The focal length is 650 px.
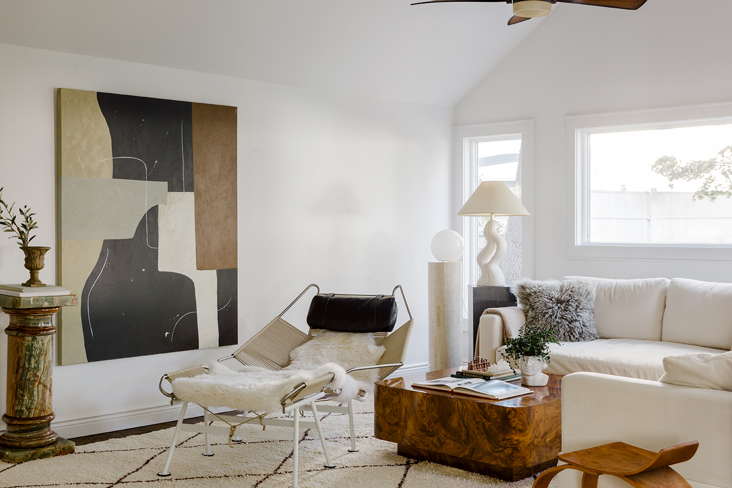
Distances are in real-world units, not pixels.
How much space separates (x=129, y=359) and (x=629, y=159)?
3.89 meters

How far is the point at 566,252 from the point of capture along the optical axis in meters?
5.22

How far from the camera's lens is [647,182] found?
501 centimetres

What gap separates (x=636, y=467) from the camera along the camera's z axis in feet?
5.98

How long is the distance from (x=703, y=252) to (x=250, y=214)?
3187 mm

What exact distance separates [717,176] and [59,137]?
4367 millimetres

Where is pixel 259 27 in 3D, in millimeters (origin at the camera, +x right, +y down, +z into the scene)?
(-672, -1368, 4134)

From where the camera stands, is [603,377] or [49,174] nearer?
[603,377]

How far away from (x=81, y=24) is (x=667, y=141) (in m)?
4.05

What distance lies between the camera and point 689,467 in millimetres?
1935

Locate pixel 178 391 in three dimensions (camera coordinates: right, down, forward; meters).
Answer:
(-0.85, 0.67, 2.96)

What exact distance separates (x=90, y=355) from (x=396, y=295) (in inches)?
97.3

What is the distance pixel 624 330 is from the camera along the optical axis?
4.28 metres

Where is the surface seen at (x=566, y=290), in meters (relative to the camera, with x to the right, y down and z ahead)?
(1.32, 0.31, 4.31)

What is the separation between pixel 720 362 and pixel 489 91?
3.97 m

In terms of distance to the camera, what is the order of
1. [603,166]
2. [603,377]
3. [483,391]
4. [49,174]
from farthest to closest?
[603,166]
[49,174]
[483,391]
[603,377]

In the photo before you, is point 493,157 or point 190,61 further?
point 493,157

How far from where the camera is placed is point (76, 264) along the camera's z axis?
369cm

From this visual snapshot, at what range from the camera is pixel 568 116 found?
204 inches

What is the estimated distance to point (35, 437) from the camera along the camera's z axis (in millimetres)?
3287

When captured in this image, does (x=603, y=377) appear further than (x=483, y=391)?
No

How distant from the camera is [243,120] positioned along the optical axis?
4.45 meters

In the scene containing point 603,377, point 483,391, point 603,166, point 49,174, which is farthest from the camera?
point 603,166
